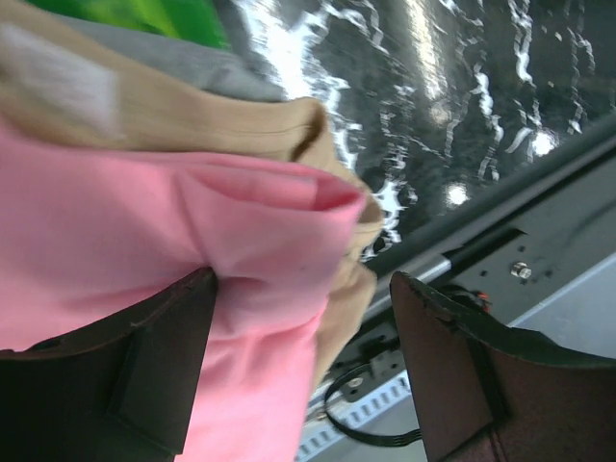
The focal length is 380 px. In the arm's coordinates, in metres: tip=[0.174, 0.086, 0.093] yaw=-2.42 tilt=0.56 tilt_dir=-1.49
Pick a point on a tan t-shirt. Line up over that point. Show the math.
Tan t-shirt: pixel (173, 120)
Where the gripper would land: (304, 282)
Offset right in the image ≈ -0.041 m
Offset up in the image ≈ 0.061 m
Image right, in the arm's axes = (cos(yaw), sin(yaw)) = (cos(-2.42), sin(-2.42)) = (-0.751, -0.661)
Image up, in the arm's axes = (-sin(yaw), cos(yaw)) = (0.661, -0.751)
Move = offset right × image right + offset up × image up = -0.041 × (-0.751, -0.661) + 0.061 × (0.661, -0.751) = (0.071, -0.019) m
Target = tip + move = (0.174, 0.086) + (0.071, -0.019) = (0.245, 0.067) m
Distance to move = √(0.071² + (-0.019)²) = 0.073 m
Lined up already (within 0.02 m)? 0.073 ≥ 0.02, so no
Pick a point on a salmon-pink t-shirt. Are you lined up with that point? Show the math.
Salmon-pink t-shirt: pixel (125, 241)
Where the gripper would land: (304, 282)
Offset right in the image ≈ -0.062 m
Offset up in the image ≈ 0.023 m
Image right, in the arm's axes = (cos(yaw), sin(yaw)) = (cos(-2.42), sin(-2.42)) = (-0.751, -0.661)
Image up, in the arm's axes = (-sin(yaw), cos(yaw)) = (0.661, -0.751)
Move = offset right × image right + offset up × image up = -0.062 × (-0.751, -0.661) + 0.023 × (0.661, -0.751) = (0.062, 0.024) m
Target = tip + move = (0.174, 0.086) + (0.062, 0.024) = (0.236, 0.110) m
Distance to move = √(0.062² + 0.024²) = 0.066 m
Lined up (within 0.02 m)? 0.066 ≥ 0.02, so no
